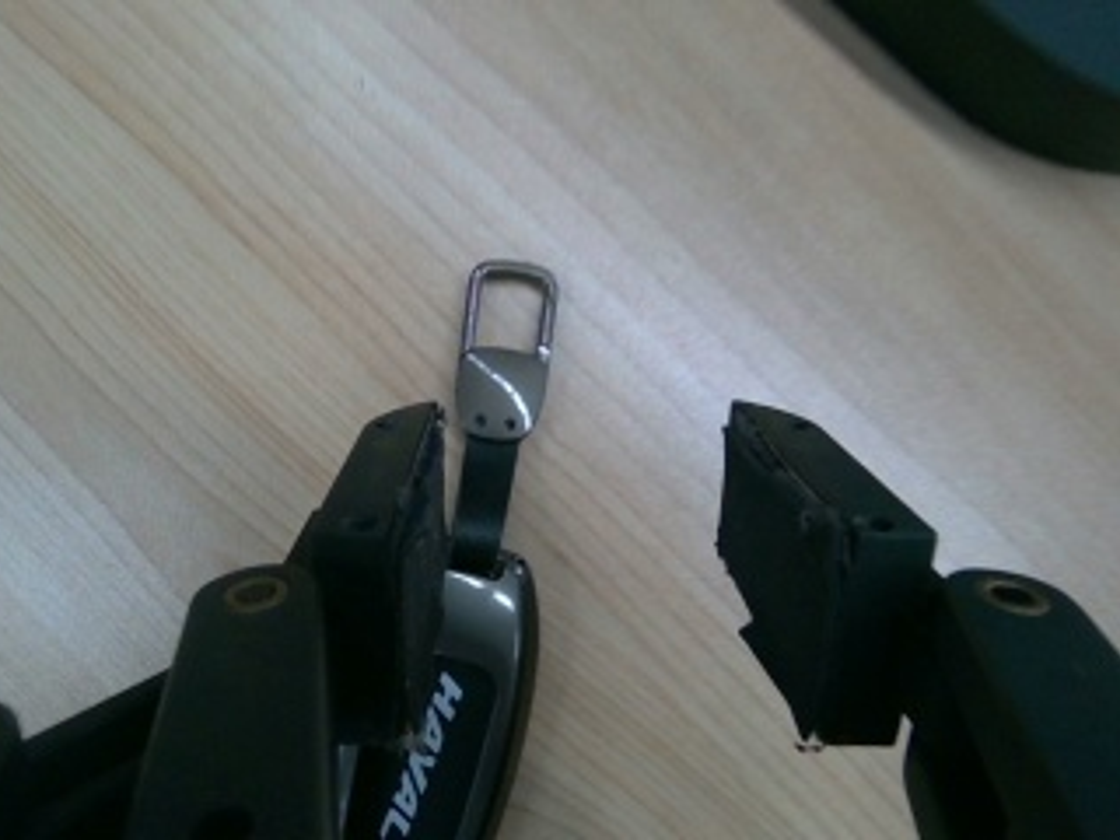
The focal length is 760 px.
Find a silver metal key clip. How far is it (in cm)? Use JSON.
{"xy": [502, 376], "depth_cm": 17.5}
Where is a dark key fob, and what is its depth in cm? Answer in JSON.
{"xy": [425, 792], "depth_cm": 16.3}
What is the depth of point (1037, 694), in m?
0.06
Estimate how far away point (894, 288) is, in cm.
18.8
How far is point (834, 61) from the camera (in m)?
0.19
